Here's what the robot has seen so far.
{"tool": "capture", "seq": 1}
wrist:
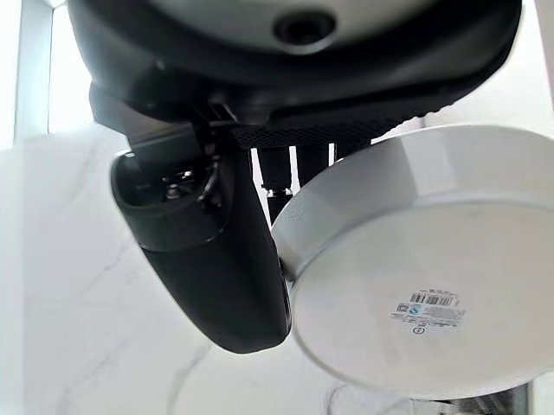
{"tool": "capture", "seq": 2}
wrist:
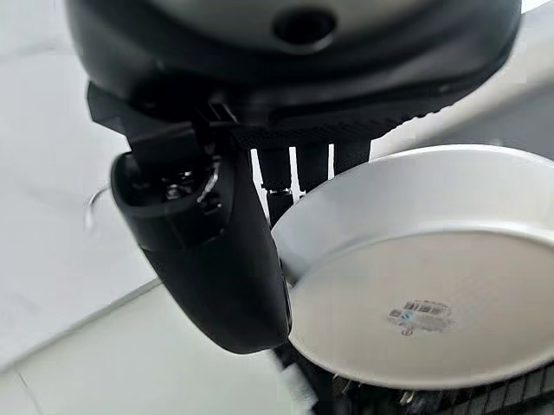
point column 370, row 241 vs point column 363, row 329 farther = point column 363, row 329
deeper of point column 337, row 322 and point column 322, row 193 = point column 337, row 322
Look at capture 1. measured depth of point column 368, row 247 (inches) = 4
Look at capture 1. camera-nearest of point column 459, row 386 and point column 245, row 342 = point column 245, row 342
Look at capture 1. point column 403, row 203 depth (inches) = 3
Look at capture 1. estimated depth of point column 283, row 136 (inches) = 3
